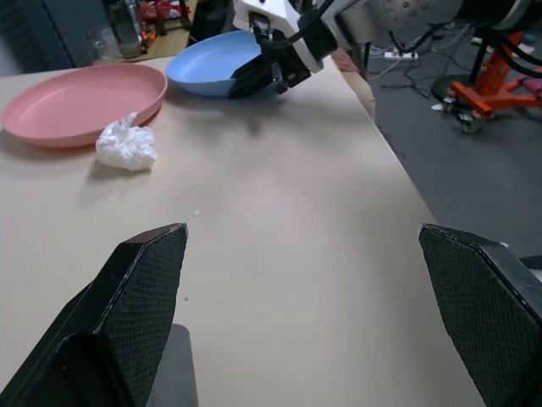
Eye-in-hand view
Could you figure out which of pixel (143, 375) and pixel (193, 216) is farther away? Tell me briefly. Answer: Pixel (193, 216) is further.
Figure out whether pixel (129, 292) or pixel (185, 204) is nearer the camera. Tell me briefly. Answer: Pixel (129, 292) is in front.
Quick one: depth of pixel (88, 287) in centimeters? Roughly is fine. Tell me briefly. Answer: Maybe 6 cm.
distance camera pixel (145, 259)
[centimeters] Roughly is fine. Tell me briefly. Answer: Approximately 7 cm.
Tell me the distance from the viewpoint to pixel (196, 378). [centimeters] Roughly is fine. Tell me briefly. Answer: The depth is 17 cm.
